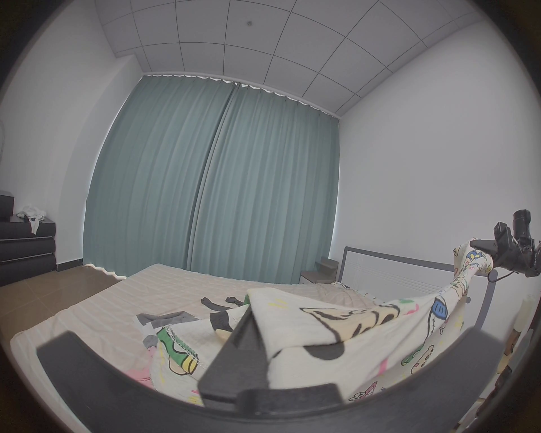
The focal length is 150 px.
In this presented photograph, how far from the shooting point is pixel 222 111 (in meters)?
1.572

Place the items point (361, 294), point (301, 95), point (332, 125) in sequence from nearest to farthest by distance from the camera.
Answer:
1. point (361, 294)
2. point (301, 95)
3. point (332, 125)

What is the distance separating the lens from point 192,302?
2.399 feet

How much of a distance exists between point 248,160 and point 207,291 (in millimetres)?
1396

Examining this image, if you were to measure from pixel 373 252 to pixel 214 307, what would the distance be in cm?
137.8

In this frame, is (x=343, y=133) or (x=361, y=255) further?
(x=343, y=133)

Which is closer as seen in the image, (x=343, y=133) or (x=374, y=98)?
(x=374, y=98)

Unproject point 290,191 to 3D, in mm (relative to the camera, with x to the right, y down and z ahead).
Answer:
(247, -300, 1753)

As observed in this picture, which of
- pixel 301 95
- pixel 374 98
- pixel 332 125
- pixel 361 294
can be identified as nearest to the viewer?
pixel 361 294

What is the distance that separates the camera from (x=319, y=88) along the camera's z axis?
5.175 feet

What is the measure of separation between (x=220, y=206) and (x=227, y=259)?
581mm

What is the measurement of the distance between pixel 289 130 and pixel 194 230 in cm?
171.4

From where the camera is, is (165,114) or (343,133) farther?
(343,133)

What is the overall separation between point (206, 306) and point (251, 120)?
199.4 centimetres

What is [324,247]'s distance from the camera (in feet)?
6.156

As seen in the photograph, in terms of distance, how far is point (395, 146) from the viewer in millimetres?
1045

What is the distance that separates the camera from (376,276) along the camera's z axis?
106.8 cm

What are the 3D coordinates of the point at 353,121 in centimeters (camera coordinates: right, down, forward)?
(120.6, -137.6, 170.7)

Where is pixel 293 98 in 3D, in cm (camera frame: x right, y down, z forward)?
(35.3, -178.6, 181.7)

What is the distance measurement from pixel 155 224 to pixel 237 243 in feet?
3.072

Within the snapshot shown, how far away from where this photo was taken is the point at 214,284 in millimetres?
1067

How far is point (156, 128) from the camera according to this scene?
1.337 meters

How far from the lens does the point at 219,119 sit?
1.551 meters
